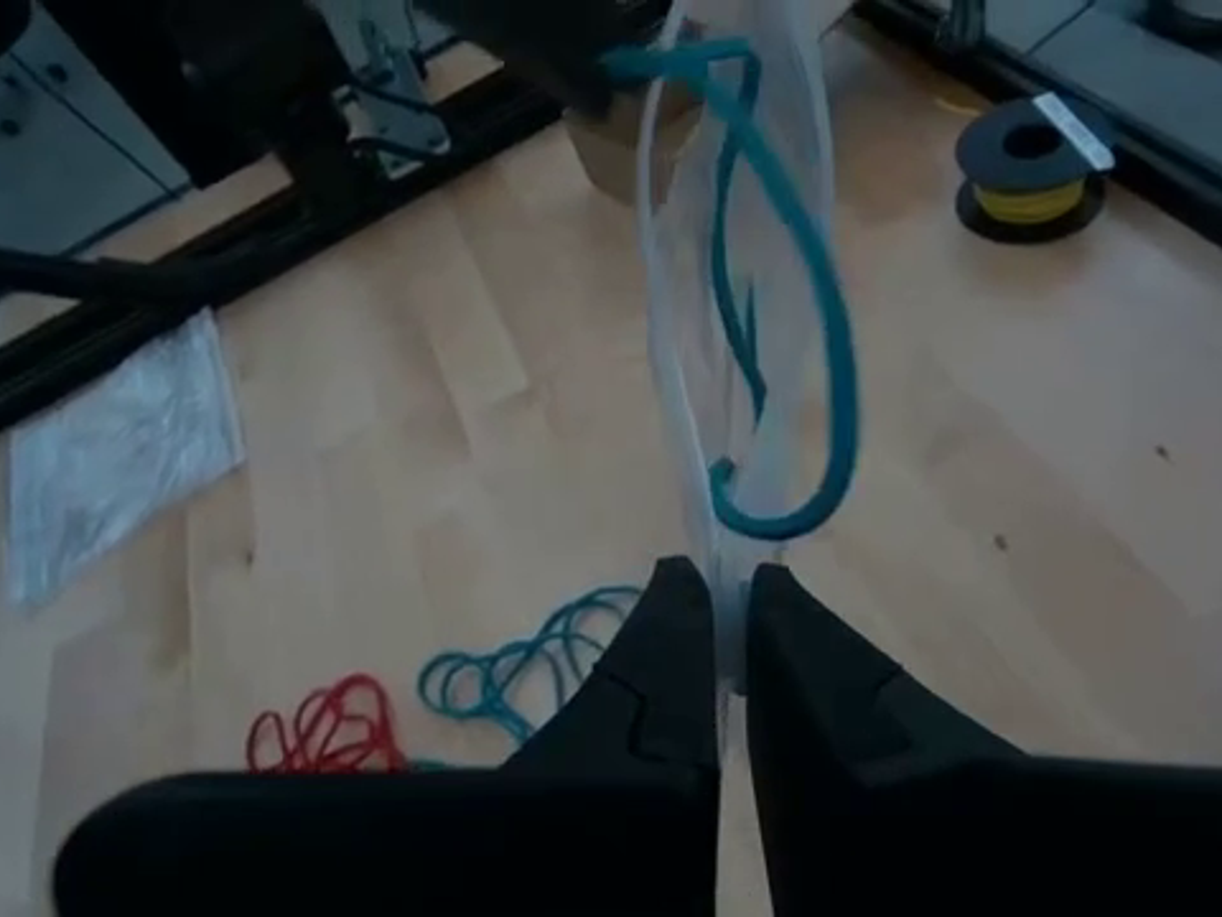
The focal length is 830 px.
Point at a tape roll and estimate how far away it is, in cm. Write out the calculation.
Position in the image: (1029, 194)
Opposite edges: (1036, 103), (1036, 243)
Apparent size = 243 - 103 = 140 px
Real size: about 6.7 cm
Distance from the camera = focal length * real size / apparent size = 830 * 6.7 / 140 = 39.7 cm
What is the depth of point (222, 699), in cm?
38.9
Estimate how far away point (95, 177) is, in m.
2.51
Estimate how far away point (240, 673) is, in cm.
39.5
